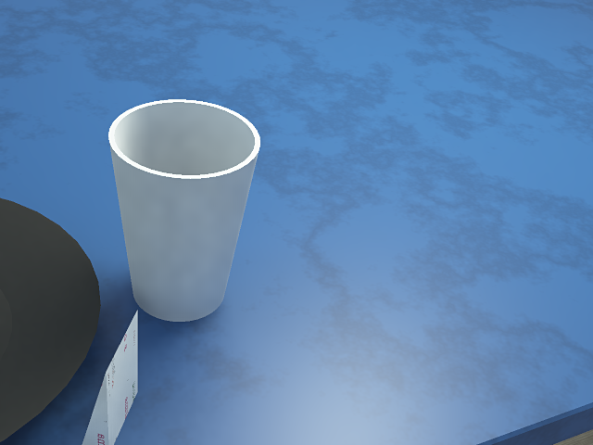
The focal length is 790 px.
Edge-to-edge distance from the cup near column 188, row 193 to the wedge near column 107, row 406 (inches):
2.0 in
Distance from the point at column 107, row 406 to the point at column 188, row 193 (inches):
4.5 in
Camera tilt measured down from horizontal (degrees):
37 degrees
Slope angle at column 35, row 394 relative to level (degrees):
22 degrees
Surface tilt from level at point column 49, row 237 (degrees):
22 degrees
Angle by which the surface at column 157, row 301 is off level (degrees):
84 degrees
